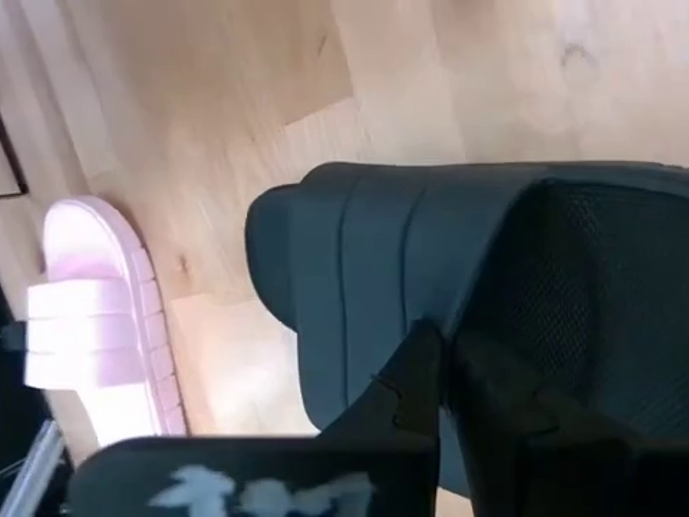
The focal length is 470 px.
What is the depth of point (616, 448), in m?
0.038
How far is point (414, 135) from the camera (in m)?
0.216
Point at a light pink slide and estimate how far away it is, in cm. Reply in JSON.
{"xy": [98, 343], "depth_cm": 29.4}
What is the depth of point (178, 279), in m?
0.315
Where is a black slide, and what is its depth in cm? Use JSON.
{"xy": [688, 253], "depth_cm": 10.9}
